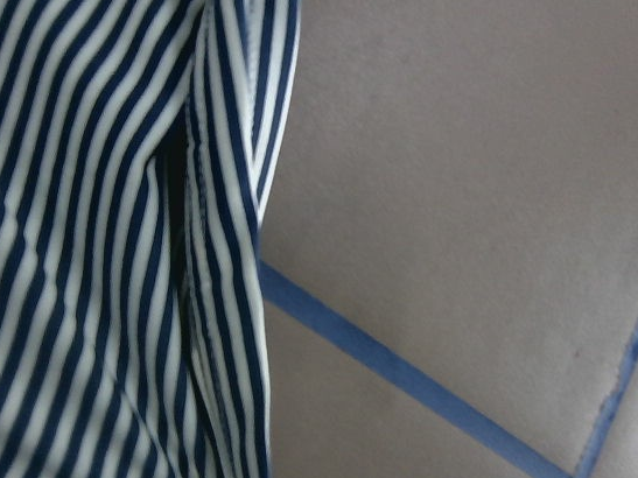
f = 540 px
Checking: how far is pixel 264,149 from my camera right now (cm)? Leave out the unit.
17.2
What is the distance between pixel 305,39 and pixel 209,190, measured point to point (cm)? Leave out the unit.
6.7
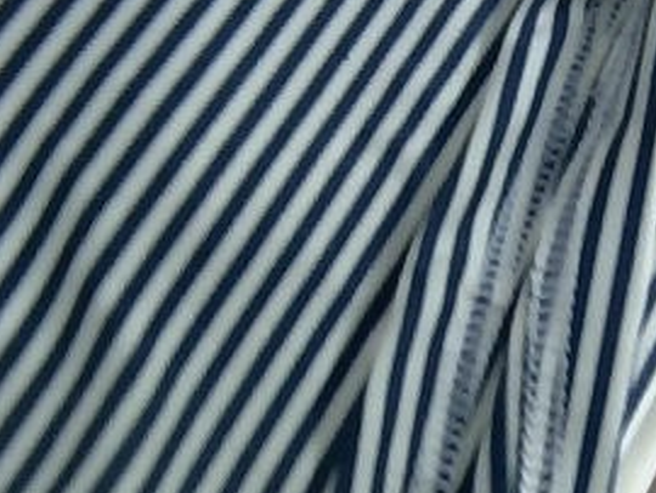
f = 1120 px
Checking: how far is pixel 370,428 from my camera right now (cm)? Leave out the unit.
19.1
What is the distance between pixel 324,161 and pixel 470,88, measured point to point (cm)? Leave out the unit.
3.3
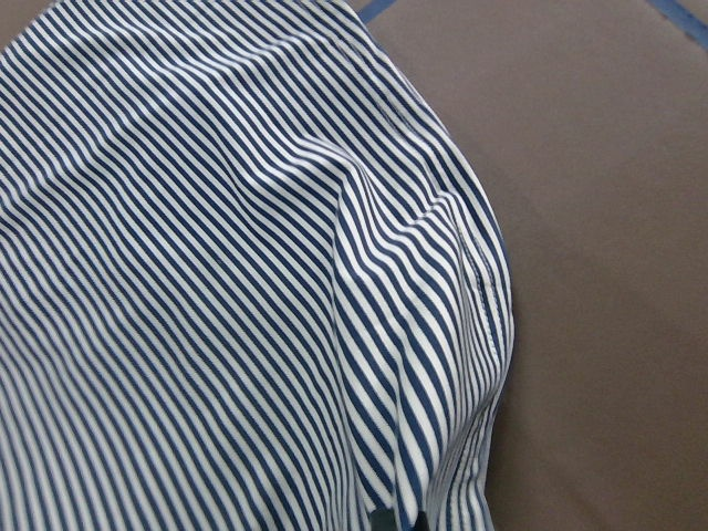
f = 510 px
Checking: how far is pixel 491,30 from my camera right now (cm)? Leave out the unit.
28.8
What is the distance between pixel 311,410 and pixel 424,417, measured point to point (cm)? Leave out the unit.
8.2
